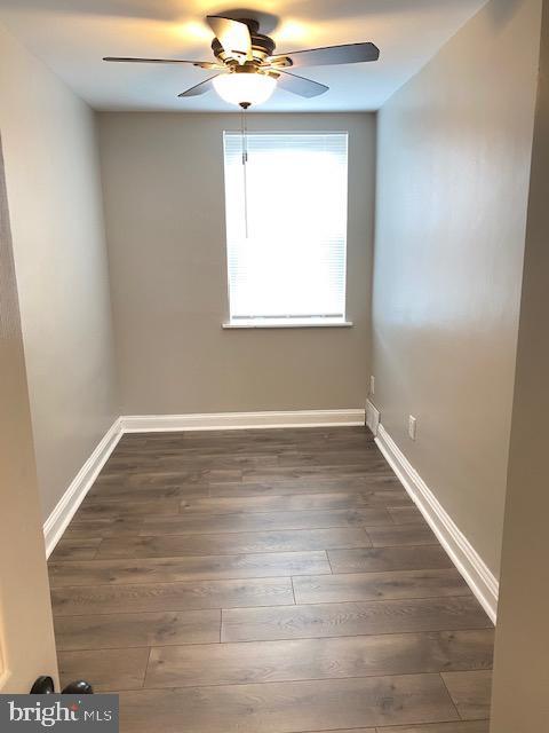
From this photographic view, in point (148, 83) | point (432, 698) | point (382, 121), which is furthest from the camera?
point (382, 121)

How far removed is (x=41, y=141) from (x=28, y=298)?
88 centimetres

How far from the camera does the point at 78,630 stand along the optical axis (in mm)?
2117

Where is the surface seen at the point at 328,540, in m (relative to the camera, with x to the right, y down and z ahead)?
(0.28, 0.89, 2.74)

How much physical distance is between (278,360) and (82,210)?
182 cm

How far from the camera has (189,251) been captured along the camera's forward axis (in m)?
4.11

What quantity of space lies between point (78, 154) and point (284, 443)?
2.43 m

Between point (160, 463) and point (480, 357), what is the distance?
91.4 inches

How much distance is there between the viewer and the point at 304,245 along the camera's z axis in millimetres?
4160

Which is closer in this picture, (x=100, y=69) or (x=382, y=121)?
(x=100, y=69)

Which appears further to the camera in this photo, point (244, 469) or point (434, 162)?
point (244, 469)

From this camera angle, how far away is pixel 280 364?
4.35m

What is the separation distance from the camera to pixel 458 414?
2535mm

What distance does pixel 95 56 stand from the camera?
105 inches

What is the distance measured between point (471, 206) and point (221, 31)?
1.24 metres

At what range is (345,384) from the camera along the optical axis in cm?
440

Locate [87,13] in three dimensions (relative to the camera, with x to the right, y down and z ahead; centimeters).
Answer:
(-76, -143, 217)

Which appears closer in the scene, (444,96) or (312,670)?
(312,670)

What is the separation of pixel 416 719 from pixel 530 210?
158cm

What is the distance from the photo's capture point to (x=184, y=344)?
14.0ft

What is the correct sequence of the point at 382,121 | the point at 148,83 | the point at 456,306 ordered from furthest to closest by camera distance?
the point at 382,121 → the point at 148,83 → the point at 456,306

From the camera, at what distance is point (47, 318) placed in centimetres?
276

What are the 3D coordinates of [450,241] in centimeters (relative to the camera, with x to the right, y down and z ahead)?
(84, -60, 257)
